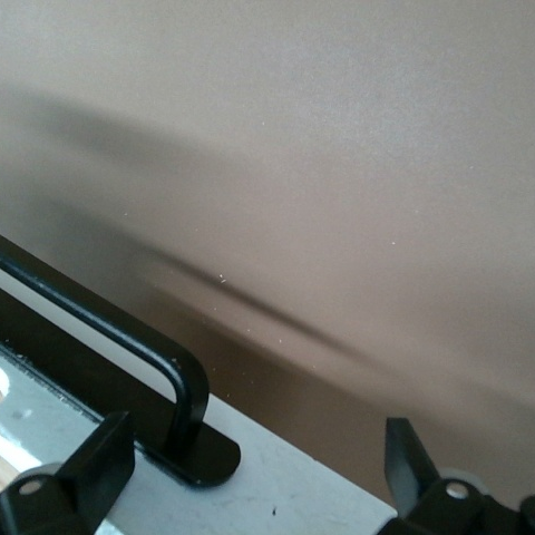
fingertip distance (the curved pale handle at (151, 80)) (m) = no curved pale handle in this image
